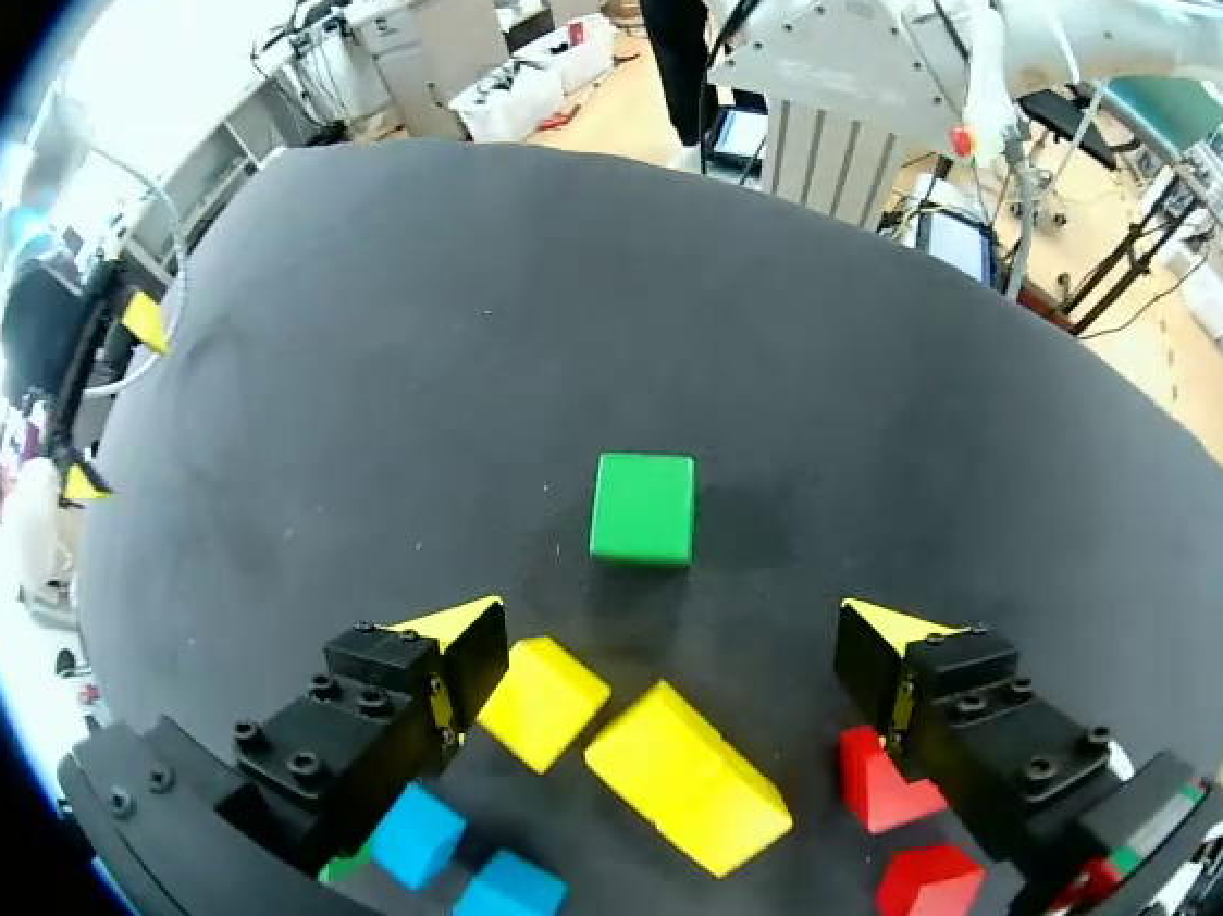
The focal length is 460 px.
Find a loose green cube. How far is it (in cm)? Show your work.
Location: (647, 508)
Endpoints: (640, 565), (647, 454)
Size in pixels = √((647 - 640)² + (565 - 454)²) = 111 px
Physical size ≈ 3.4 cm
Depth = focal length × physical size / size in pixels = 460 × 3.4 / 111 = 14.1 cm
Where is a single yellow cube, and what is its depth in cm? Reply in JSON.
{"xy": [542, 699], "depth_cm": 11.7}
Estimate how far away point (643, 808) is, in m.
0.103
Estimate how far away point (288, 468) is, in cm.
18.2
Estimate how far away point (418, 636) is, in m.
0.074
